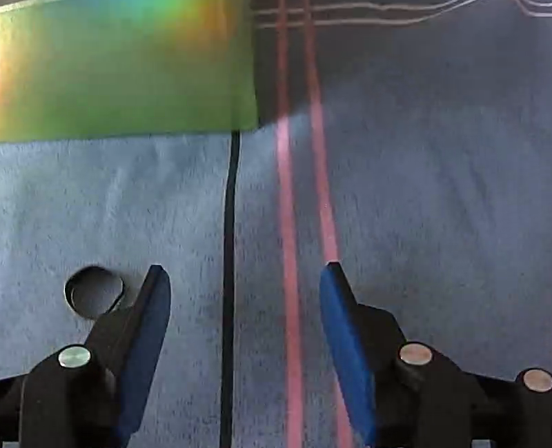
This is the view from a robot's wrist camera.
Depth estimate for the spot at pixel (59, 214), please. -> About 155 millimetres.
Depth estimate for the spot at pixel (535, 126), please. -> About 170 millimetres.
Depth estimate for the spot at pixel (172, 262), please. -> About 144 millimetres.
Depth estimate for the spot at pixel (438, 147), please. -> About 165 millimetres.
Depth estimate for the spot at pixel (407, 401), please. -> About 74 millimetres.
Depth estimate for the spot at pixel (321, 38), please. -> About 199 millimetres.
